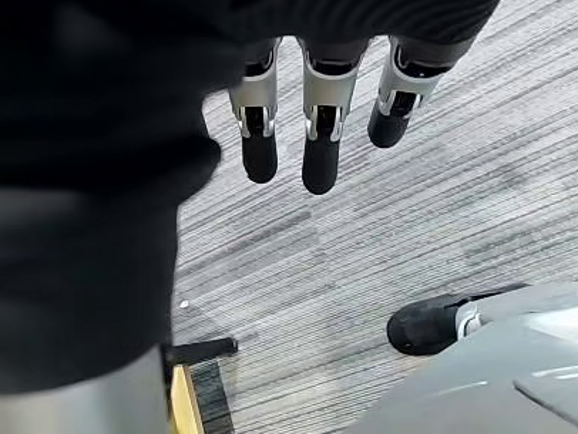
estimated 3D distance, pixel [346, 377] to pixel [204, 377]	233mm
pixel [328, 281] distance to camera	613mm
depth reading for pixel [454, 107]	571mm
